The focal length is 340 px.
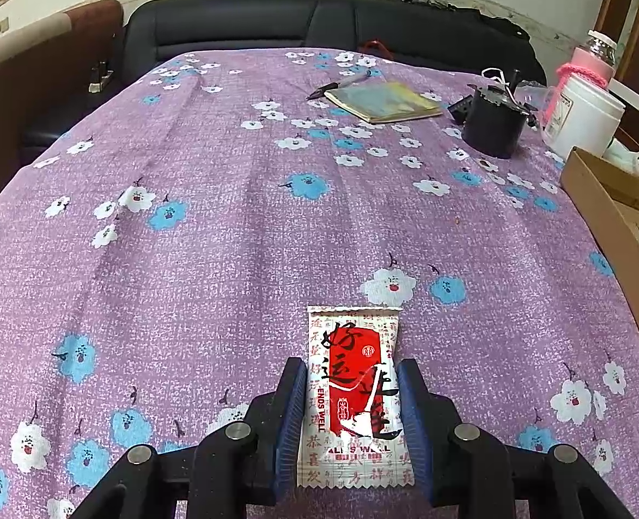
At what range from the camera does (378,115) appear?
0.977ft

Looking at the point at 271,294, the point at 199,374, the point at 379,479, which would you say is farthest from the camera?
the point at 271,294

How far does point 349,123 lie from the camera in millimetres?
290

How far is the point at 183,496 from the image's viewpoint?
2.48 inches

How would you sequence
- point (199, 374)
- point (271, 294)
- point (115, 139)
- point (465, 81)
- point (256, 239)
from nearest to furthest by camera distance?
point (199, 374)
point (271, 294)
point (256, 239)
point (115, 139)
point (465, 81)

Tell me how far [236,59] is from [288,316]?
448 millimetres

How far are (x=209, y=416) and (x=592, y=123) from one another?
446 mm

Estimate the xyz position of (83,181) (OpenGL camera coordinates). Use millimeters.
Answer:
(-177, 60, -199)

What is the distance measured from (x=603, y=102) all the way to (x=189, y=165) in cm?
42.4

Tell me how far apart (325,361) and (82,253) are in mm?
148

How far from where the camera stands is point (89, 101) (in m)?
0.924

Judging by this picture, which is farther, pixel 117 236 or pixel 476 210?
pixel 476 210

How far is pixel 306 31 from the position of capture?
3.529 feet

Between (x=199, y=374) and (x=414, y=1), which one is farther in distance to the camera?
(x=414, y=1)

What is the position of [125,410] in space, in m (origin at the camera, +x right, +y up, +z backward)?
(-0.079, -0.058, -0.107)

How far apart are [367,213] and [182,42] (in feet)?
4.506

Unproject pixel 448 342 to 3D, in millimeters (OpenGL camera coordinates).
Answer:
(58, -37, -140)

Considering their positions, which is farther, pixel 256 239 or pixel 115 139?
pixel 115 139

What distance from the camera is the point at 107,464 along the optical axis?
90 millimetres

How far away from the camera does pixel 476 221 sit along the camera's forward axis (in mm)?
200

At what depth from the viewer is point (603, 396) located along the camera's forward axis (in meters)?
0.118

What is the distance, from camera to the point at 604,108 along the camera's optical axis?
24.8cm

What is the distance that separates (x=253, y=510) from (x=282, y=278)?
102 mm
